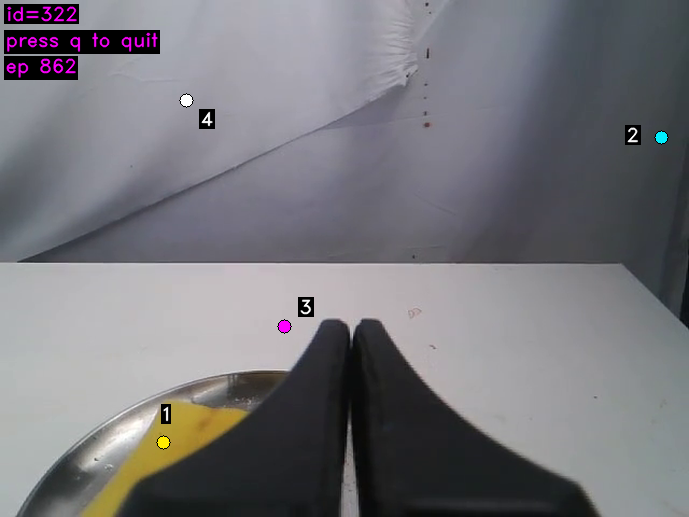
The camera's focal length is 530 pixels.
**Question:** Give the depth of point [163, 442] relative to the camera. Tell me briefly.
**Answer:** 13 inches from the camera.

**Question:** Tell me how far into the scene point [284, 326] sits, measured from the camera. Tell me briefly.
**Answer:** Its depth is about 23 inches.

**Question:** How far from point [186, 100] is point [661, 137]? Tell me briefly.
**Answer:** Around 28 inches.

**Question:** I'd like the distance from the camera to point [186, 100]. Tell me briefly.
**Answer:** Approximately 31 inches.

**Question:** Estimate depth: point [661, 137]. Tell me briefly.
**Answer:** It's 32 inches away.

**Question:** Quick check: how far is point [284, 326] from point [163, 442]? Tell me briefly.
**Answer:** Approximately 10 inches.

